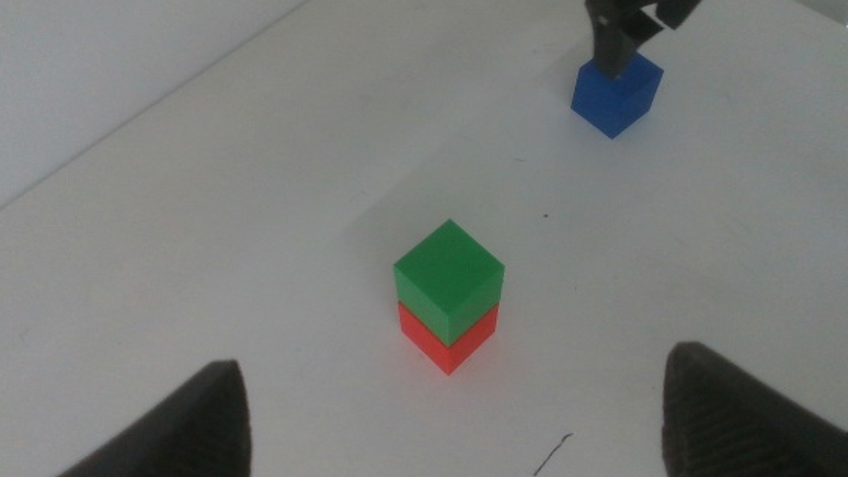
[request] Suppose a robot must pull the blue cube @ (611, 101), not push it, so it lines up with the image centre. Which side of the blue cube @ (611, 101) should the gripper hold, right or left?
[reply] left
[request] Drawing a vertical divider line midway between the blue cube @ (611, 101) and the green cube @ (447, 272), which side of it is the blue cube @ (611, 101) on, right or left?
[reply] right
